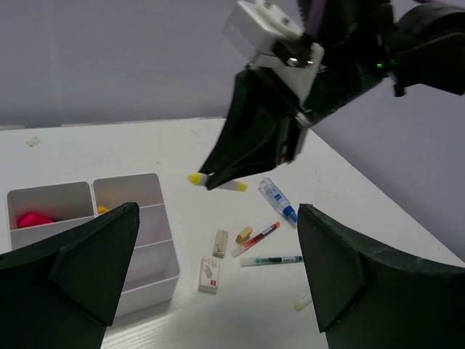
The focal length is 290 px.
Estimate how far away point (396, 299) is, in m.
0.061
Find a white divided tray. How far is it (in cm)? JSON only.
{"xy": [71, 203], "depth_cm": 40.5}
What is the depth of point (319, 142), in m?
0.953
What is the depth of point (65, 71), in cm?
63.0
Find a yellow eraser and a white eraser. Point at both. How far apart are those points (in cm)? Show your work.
Yellow eraser: at (243, 236), depth: about 54.1 cm
White eraser: at (208, 278), depth: about 46.4 cm
Offset across the image: about 7.9 cm
Depth offset = 54.1 - 46.4 = 7.7 cm
Distance = sqrt(offset across the image^2 + depth offset^2) = sqrt(7.9^2 + 7.7^2) = 11.0 cm
